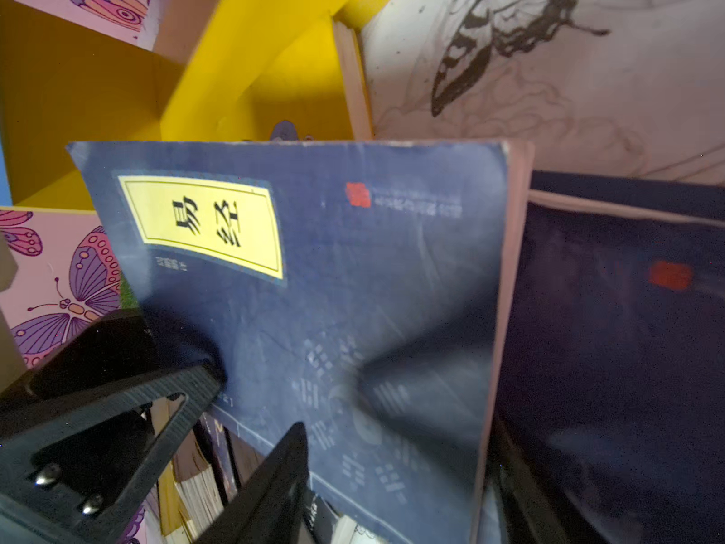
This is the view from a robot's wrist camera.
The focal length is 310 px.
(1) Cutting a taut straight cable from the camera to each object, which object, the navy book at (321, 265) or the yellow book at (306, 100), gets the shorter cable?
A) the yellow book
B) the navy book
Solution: B
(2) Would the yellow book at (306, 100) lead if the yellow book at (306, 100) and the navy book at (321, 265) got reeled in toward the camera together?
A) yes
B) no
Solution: B
